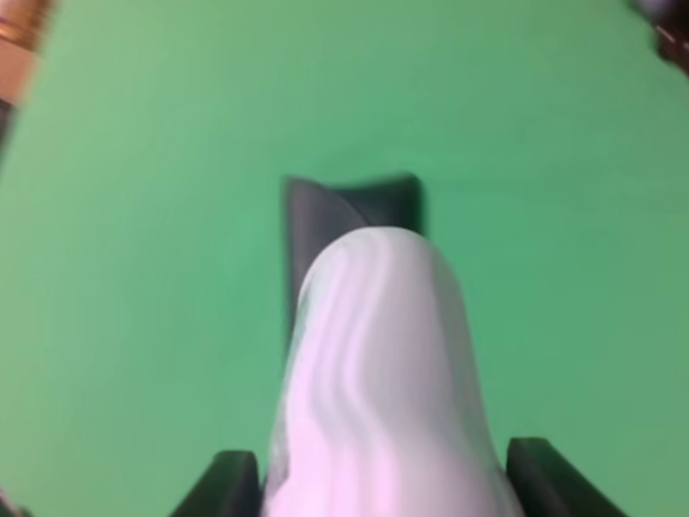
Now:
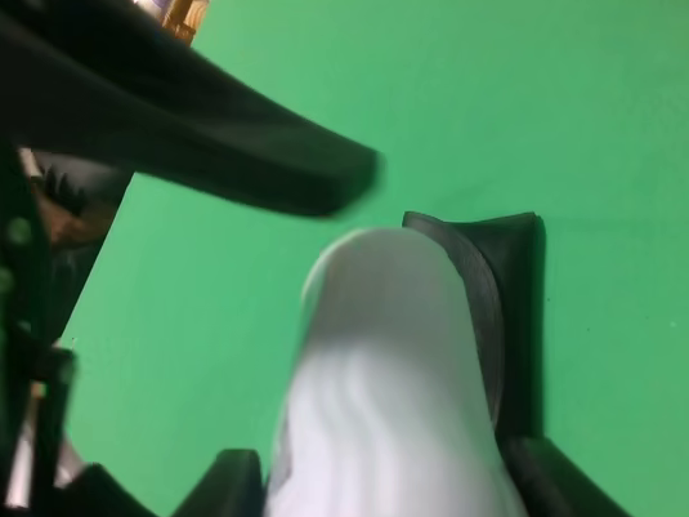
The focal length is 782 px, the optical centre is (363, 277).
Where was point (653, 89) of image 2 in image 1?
[524, 50]
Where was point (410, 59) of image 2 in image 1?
[289, 23]
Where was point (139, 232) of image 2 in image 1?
[15, 210]
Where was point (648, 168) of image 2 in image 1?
[521, 128]
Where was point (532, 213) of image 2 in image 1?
[413, 177]
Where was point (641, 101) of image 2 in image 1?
[513, 62]
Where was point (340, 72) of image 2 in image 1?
[219, 37]
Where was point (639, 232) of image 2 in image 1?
[514, 192]
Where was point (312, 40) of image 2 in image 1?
[189, 4]
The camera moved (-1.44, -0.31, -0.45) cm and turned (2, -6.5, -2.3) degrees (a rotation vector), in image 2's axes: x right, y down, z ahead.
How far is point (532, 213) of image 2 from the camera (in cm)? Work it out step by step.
Match in image 1: (413, 177)
Lens distortion: small
Corrected for the turn = (413, 177) rotated by (-2, 6.5, 2.3) degrees = (506, 207)
Disparity in x = 506 - 532 = -26 px
Pixels from centre = 506 - 363 = 143 px
Depth = (focal length · move right - pixels from centre · move ahead) / disparity = (782 · (-1.44) - 143 · (-0.45)) / (-26) = (-1126.08 - (-64.35)) / (-26) = -1061.73 / (-26) = 40.8 cm
